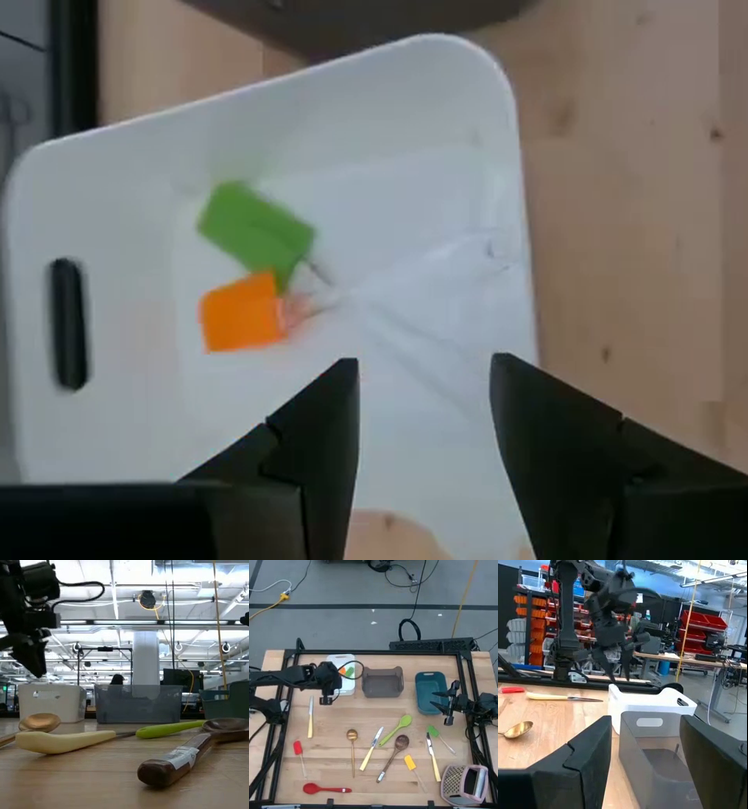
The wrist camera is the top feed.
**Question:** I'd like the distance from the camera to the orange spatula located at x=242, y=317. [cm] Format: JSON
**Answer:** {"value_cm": 25.1}

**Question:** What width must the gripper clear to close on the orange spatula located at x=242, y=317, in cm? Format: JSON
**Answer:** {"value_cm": 3.3}

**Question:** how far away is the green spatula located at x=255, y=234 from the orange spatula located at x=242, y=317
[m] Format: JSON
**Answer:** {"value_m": 0.042}

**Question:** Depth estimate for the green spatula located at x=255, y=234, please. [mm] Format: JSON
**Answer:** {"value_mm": 252}

